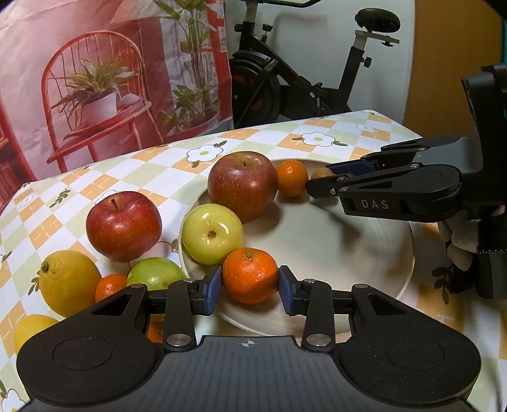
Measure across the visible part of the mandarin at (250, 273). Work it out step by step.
Physical size ≈ 3.6 cm
Edges: (250, 247), (250, 304)
Apparent size = 304 - 247 = 57 px
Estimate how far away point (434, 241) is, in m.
0.186
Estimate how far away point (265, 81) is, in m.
1.110
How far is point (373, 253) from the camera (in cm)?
18.3
